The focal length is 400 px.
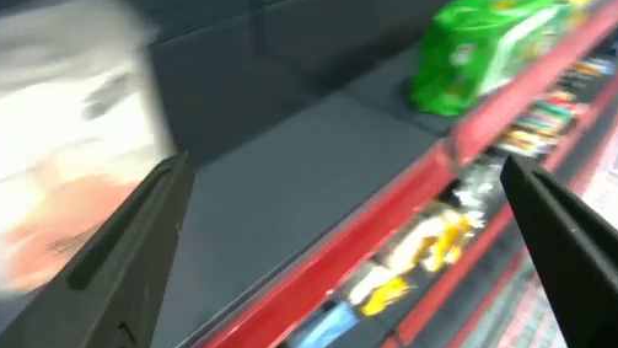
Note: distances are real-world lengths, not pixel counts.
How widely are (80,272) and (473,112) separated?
40.1 cm

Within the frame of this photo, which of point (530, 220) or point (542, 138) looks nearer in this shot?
point (530, 220)

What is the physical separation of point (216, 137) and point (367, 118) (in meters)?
0.16

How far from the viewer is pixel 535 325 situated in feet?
3.59

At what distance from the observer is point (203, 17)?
0.49m

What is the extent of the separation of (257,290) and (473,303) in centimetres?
97.3

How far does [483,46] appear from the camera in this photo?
1.175ft

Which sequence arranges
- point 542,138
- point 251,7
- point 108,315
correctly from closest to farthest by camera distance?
1. point 108,315
2. point 251,7
3. point 542,138

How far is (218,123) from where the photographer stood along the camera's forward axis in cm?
42.8

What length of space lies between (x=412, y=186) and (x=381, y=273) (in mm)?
381

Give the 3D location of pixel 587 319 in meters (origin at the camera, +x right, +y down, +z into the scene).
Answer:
(0.061, 0.032, 0.086)

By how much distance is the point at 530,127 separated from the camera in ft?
3.30

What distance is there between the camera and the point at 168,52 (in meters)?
0.48

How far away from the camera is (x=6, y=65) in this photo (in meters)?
0.22

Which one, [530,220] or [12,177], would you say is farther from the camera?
[12,177]

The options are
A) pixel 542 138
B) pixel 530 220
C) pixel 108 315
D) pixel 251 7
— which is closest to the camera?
pixel 108 315

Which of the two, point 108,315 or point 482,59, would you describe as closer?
point 108,315

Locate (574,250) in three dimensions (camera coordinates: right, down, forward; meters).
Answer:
(0.062, 0.018, 0.092)

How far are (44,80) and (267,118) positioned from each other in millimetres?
234

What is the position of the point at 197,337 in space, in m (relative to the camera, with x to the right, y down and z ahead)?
(-0.070, 0.103, 0.254)

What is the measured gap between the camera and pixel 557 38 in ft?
1.73

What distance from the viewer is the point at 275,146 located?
1.292 feet

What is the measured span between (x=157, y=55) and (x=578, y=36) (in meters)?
0.58
